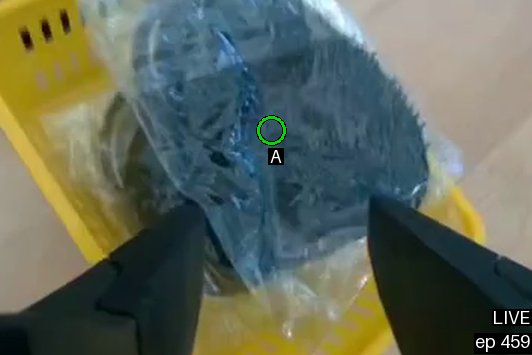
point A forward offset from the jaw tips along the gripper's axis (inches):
2.1
